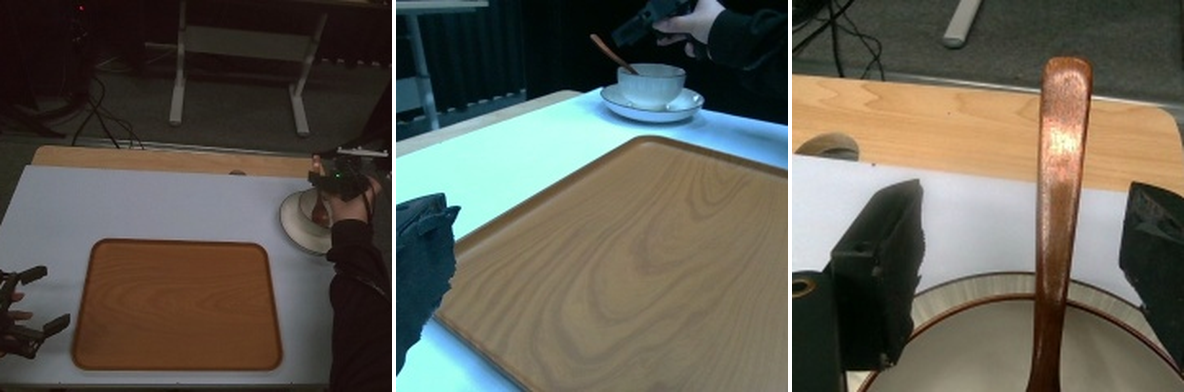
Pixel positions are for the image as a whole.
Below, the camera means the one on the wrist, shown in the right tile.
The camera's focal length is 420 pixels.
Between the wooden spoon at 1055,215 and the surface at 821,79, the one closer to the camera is the wooden spoon at 1055,215.
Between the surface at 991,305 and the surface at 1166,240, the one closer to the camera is the surface at 1166,240.
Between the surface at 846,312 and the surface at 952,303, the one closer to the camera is the surface at 846,312.
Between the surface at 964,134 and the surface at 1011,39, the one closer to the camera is the surface at 964,134.
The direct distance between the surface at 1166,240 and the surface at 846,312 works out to 6 cm.
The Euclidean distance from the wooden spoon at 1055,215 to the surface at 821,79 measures 30 cm.
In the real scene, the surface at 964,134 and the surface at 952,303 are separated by 16 cm, point to point.
